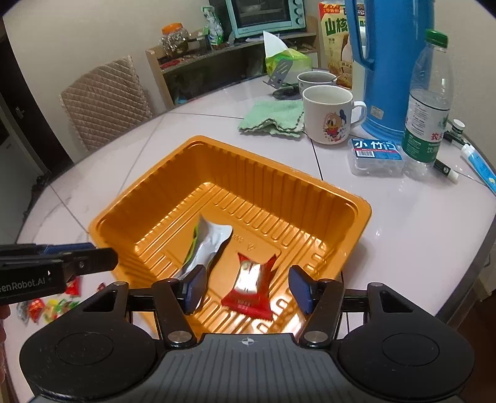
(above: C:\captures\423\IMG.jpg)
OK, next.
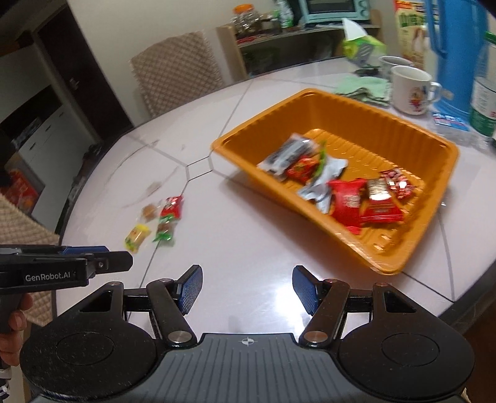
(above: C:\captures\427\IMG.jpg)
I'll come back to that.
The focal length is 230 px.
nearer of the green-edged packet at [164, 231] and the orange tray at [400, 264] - the orange tray
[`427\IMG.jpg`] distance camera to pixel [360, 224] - 24.2cm
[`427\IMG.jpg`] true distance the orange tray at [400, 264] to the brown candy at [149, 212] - 34.0cm
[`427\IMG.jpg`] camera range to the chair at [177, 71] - 102.3cm
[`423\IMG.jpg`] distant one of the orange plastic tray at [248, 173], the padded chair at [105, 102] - the padded chair
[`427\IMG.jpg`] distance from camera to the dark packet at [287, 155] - 31.8cm
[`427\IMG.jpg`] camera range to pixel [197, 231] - 31.1cm
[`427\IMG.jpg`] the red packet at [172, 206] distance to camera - 33.2cm
